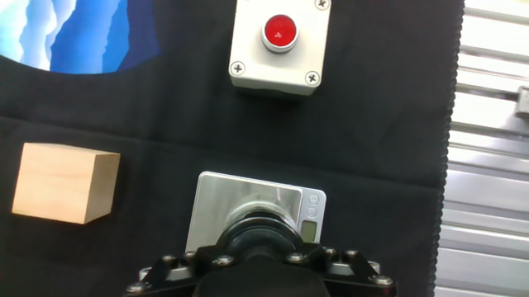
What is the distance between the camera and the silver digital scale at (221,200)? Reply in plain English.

Depth: 14.3 inches.

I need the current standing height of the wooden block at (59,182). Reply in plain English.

Its top is 2.3 inches up.

